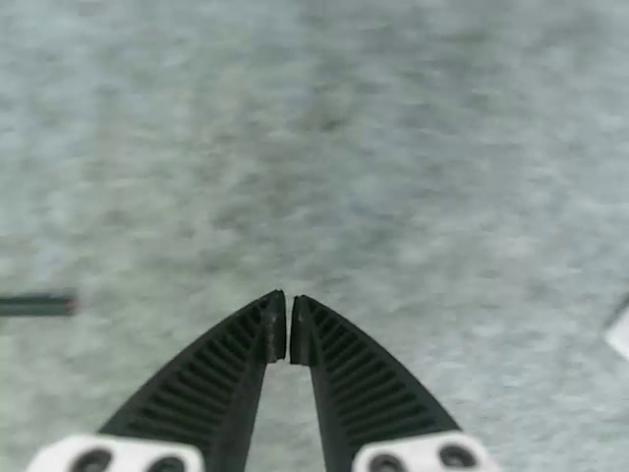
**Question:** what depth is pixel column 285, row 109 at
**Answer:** 12.2 cm

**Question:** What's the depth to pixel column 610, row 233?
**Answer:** 13.6 cm

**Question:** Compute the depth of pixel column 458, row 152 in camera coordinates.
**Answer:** 12.7 cm

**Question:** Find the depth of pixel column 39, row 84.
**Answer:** 11.8 cm

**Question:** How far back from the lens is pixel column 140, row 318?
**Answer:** 13.9 cm

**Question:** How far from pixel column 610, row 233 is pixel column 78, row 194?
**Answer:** 15.8 cm

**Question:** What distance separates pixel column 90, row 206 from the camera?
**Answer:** 12.8 cm

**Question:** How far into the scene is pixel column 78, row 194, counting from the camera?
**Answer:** 12.7 cm

